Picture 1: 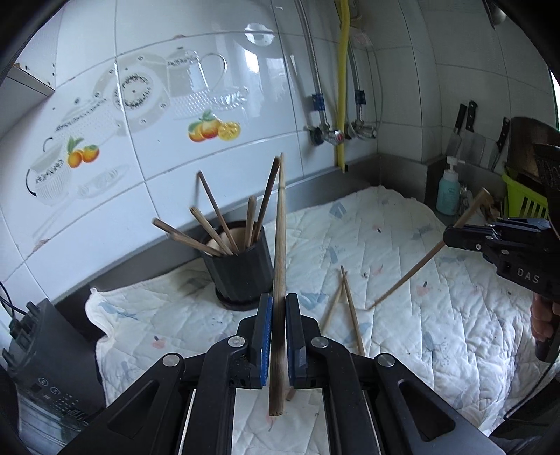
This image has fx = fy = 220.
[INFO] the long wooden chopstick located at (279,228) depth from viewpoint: 6.4 inches.
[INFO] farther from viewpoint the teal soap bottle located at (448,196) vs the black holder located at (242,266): The teal soap bottle.
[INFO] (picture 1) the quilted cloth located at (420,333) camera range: 9.4 inches.
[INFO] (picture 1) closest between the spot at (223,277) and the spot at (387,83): The spot at (223,277).
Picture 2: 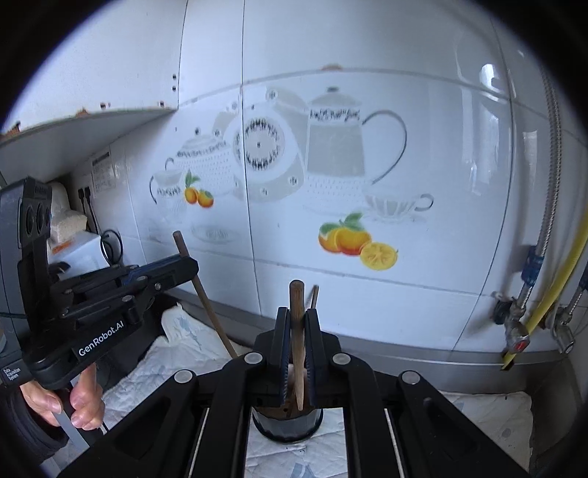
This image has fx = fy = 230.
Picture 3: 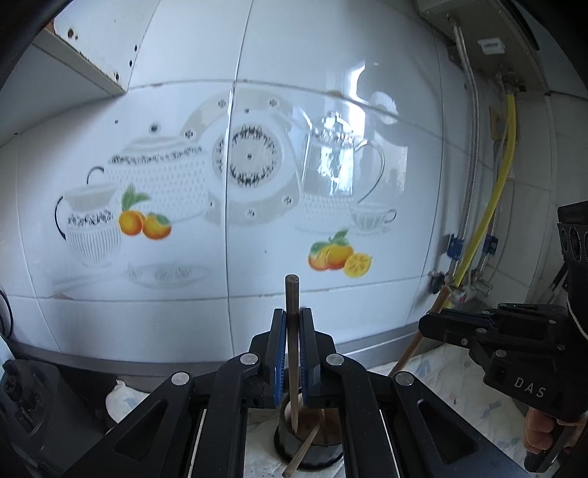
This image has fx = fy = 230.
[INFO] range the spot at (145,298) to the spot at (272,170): 8.3 inches.
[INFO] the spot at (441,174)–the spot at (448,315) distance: 11.5 inches.
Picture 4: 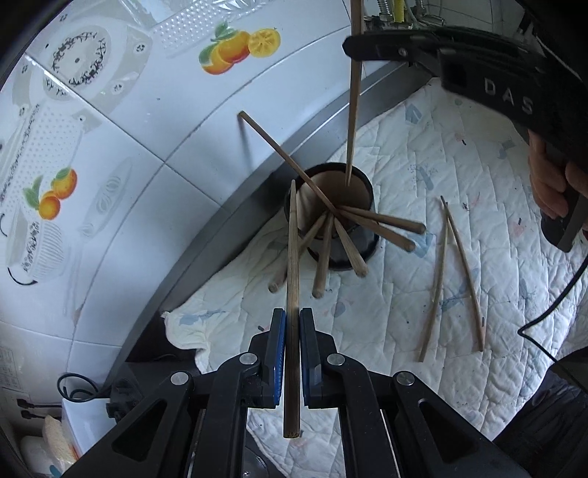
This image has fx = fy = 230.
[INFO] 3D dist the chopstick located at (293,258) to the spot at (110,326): 13.7 inches.
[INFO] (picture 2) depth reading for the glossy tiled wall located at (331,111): 8.1 inches.
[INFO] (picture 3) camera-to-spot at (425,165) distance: 11.3 inches.
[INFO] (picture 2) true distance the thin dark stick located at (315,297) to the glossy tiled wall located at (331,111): 9.3 inches.
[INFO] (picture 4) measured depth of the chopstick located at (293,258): 6.0 inches.
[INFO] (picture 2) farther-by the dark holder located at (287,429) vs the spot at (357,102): 1.4 inches.
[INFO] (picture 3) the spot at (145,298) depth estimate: 9.0 inches.
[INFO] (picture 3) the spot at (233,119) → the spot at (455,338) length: 10.5 inches.
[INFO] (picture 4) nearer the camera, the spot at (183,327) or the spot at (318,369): The spot at (318,369).
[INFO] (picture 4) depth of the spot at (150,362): 11.1 inches.
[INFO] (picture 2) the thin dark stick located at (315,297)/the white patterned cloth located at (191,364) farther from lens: The white patterned cloth.
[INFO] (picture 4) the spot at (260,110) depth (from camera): 9.3 inches.
